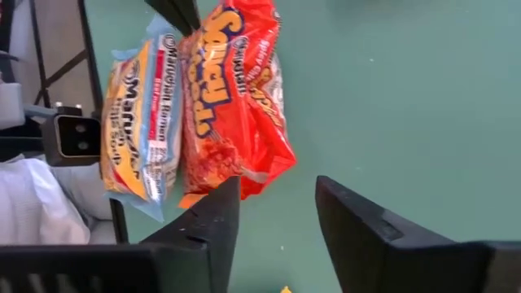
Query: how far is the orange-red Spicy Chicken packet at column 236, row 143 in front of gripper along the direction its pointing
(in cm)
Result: 5.2 cm.
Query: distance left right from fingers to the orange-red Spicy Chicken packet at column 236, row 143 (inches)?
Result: 1.0 in to the left.
